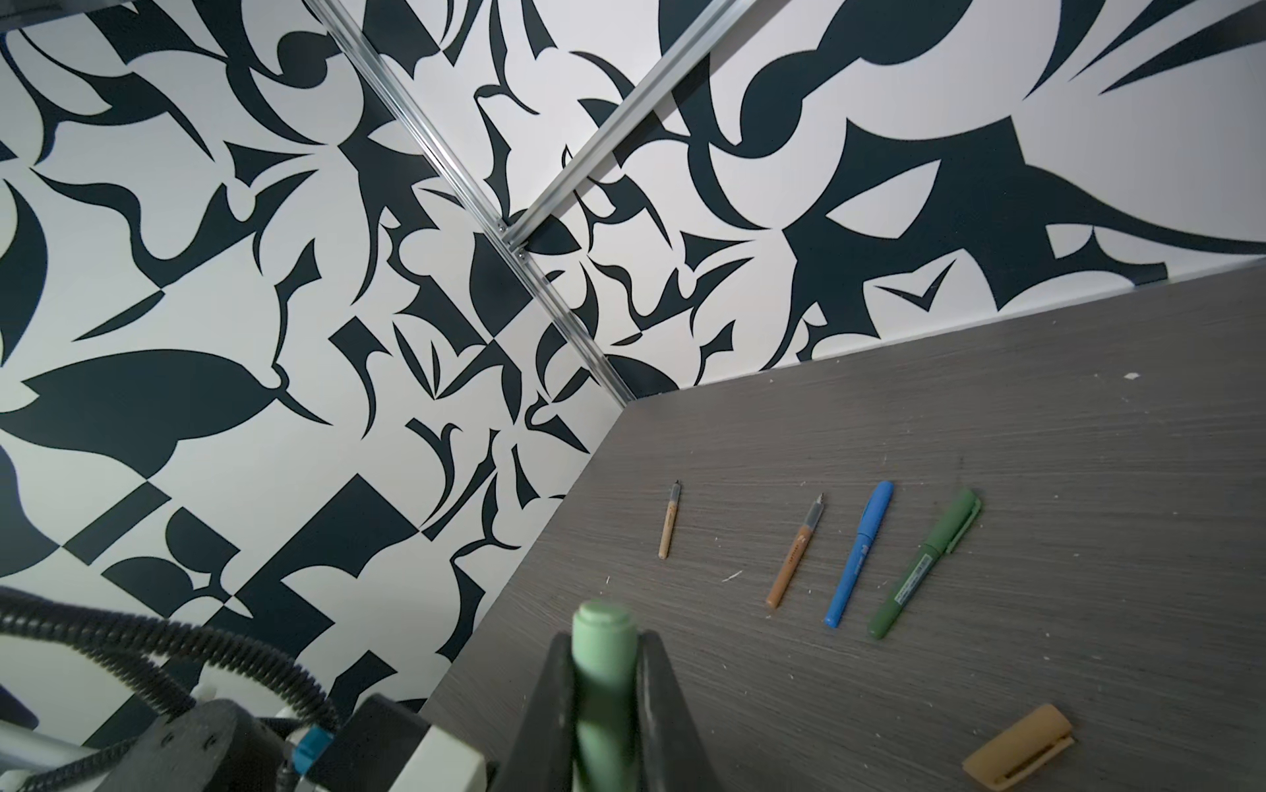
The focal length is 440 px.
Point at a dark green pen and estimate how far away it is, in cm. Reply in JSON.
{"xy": [943, 540], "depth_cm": 34.2}
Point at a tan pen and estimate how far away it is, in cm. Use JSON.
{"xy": [815, 509], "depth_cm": 44.3}
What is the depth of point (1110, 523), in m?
0.292
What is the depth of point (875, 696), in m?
0.307
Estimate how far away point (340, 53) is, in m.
0.771
